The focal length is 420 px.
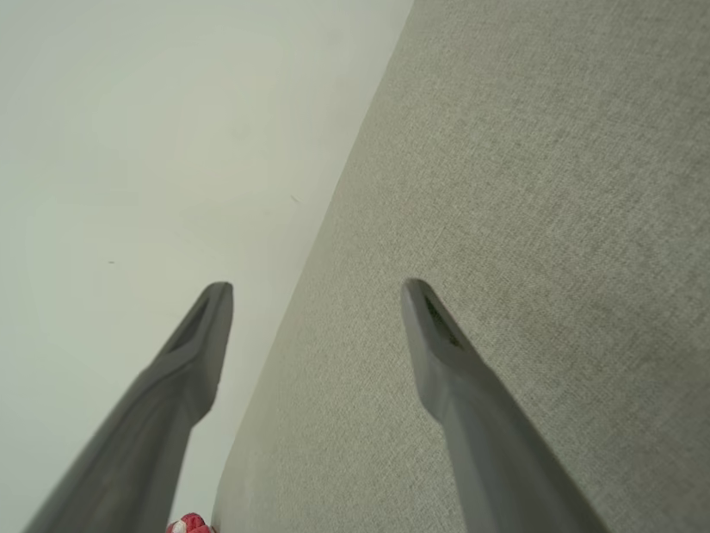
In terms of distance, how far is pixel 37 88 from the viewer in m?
0.515

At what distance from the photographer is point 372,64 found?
58.7 centimetres

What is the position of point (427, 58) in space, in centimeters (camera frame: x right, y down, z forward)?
(5.2, -15.0, 30.9)

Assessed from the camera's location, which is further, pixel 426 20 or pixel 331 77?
pixel 331 77

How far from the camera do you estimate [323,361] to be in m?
0.340

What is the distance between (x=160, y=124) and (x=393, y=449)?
53.7 centimetres

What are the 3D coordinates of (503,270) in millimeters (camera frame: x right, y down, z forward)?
(66, 2, 190)

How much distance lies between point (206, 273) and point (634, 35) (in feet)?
2.111

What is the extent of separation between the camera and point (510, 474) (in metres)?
0.063

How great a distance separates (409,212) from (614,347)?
0.151 meters

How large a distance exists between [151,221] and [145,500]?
644 mm

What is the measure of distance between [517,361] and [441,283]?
63mm

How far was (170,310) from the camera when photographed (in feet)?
2.334

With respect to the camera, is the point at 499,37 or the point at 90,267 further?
the point at 90,267

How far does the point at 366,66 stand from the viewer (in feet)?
1.929

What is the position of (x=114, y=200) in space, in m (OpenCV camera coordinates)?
(-0.356, -0.099, 0.605)

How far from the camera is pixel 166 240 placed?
651 mm

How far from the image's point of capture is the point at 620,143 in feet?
0.508

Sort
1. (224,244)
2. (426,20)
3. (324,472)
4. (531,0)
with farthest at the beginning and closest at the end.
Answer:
(224,244) → (426,20) → (324,472) → (531,0)

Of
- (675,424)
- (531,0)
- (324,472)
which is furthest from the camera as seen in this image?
(324,472)

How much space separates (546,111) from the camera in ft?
0.619

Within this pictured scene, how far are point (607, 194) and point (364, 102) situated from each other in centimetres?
50.2

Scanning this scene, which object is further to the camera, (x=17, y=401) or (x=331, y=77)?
(x=17, y=401)
